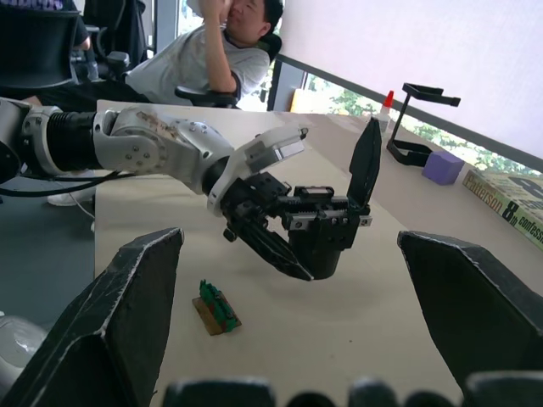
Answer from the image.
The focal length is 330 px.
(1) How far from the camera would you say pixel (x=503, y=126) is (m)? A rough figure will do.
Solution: about 0.86m
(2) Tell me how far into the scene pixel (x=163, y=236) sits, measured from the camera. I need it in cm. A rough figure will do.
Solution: about 9cm
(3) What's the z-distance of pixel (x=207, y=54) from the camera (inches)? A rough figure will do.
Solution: about 52in
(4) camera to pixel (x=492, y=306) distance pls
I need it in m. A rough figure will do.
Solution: about 0.07m
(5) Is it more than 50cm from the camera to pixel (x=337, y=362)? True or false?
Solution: false
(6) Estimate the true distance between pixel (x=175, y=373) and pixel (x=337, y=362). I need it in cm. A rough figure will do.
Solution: about 12cm
